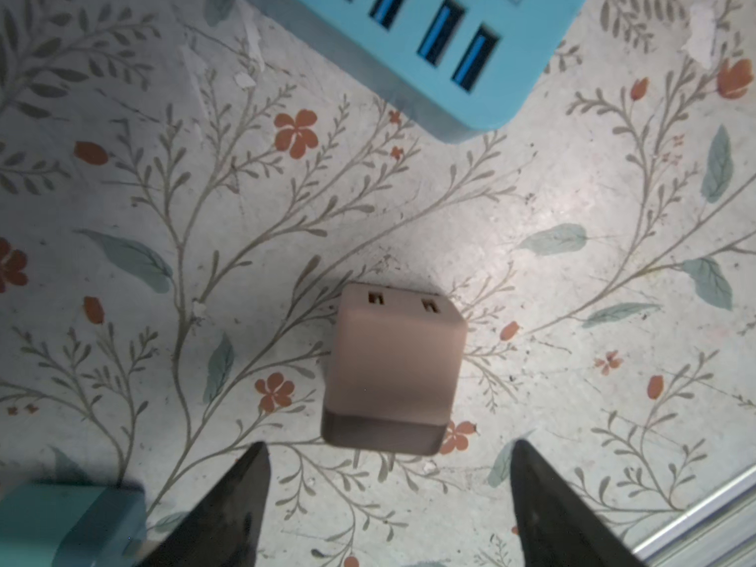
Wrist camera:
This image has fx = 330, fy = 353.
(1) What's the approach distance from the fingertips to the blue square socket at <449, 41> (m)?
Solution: 0.028 m.
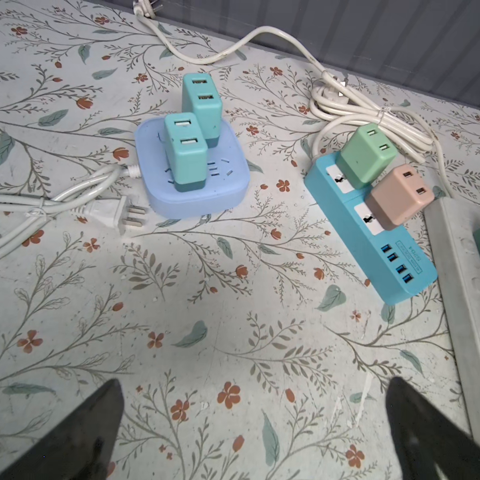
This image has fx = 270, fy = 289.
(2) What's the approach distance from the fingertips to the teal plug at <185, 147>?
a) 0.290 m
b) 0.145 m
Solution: b)
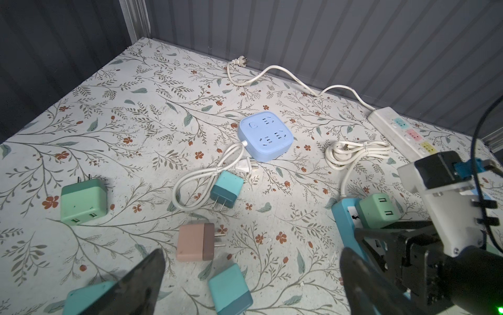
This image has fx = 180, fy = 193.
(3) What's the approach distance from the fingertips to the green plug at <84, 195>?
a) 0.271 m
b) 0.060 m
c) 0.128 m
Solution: c)
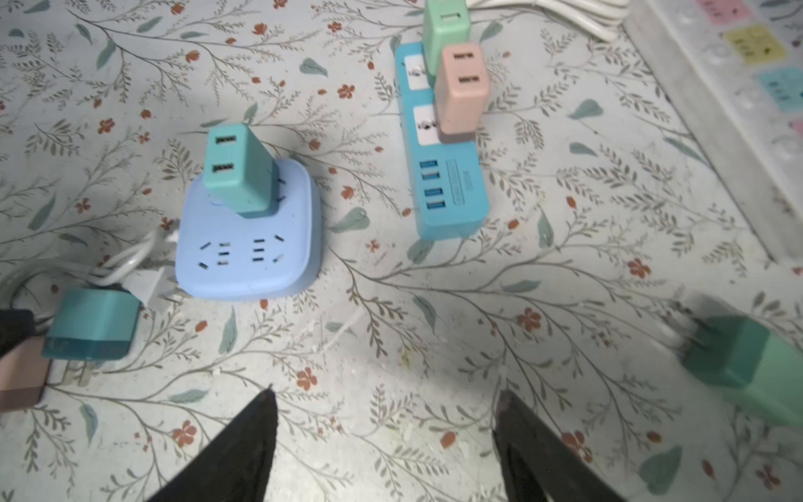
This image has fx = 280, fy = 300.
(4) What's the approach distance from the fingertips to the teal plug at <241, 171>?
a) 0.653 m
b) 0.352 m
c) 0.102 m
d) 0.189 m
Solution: c)
